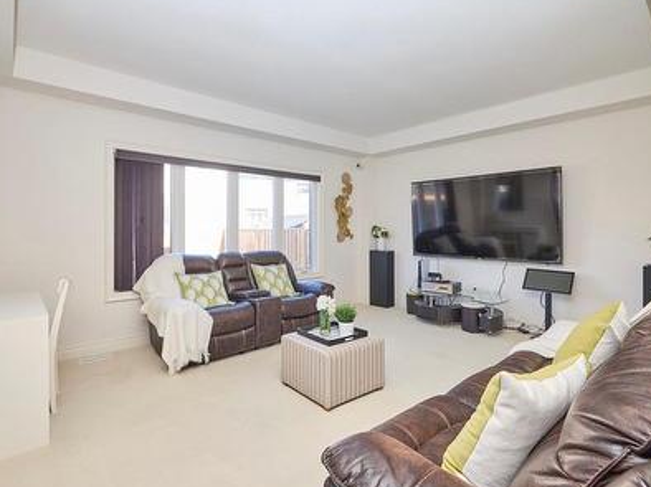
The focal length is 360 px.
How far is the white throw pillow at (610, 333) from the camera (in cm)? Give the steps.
Opposite edges: (622, 302), (593, 370)
Real size ≈ 27.5 cm
Size in pixels = √((622 - 593)² + (370 - 302)²) = 74 px
Distance from the camera = focal length · real size / size in pixels = 360 · 27.5 / 74 = 133.8 cm
